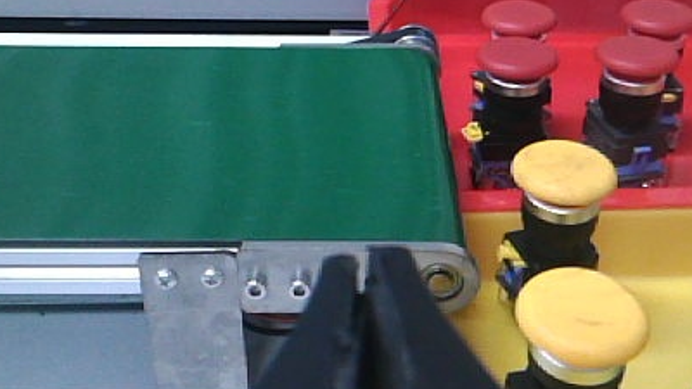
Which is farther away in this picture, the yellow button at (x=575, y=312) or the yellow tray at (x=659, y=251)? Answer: the yellow tray
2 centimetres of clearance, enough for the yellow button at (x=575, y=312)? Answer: no
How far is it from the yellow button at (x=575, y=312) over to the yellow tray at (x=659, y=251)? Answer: about 5 inches
